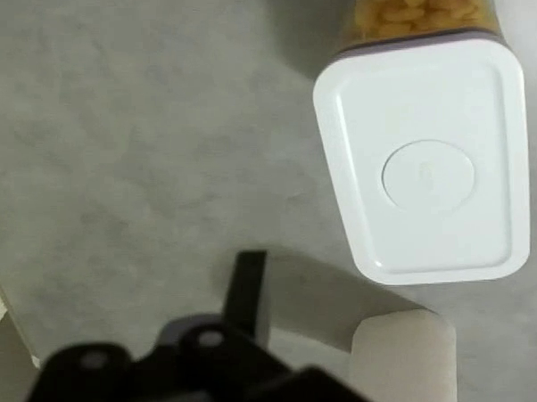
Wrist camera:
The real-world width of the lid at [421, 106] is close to 107 millimetres.
